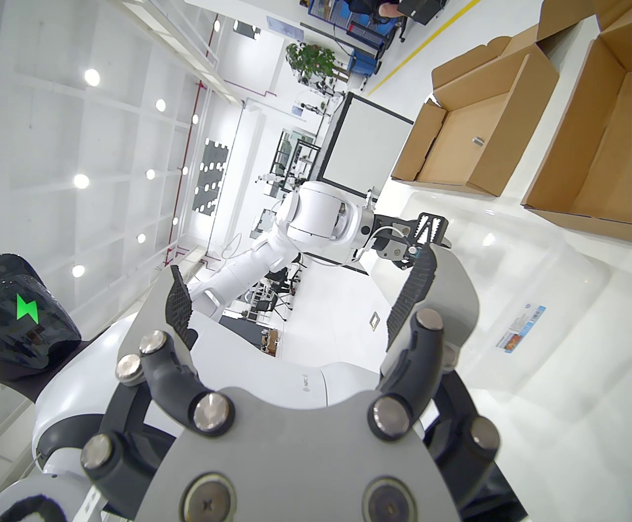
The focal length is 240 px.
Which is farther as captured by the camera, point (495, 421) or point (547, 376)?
point (495, 421)

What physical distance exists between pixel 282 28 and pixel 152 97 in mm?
2576

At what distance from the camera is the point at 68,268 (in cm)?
353.3

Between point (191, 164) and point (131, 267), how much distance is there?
265.0cm

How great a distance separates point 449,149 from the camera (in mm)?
547

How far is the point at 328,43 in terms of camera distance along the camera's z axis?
400.7cm

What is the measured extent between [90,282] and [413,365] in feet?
18.153

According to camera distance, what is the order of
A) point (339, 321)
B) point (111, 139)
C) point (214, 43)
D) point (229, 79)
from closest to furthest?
point (339, 321) → point (111, 139) → point (214, 43) → point (229, 79)

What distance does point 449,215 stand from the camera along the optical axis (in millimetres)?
478

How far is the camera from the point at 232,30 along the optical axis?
4.710 meters

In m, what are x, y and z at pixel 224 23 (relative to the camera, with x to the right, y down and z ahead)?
(-1.655, -4.800, 4.623)

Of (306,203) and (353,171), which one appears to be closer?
(306,203)

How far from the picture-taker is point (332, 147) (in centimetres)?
102.0

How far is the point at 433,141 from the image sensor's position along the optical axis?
62.4 centimetres

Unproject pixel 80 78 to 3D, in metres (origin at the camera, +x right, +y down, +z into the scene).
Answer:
(-2.783, -2.199, 2.703)

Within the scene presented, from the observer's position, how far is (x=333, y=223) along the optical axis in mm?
388

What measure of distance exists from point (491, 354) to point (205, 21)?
6.276 m

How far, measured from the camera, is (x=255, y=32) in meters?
4.701

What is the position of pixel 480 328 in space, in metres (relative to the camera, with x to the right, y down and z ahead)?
(0.261, 0.111, 0.336)

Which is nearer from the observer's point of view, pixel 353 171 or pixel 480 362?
pixel 480 362

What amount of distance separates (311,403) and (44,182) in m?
4.170

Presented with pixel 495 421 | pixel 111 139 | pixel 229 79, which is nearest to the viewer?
pixel 495 421

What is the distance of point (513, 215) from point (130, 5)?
458.6cm
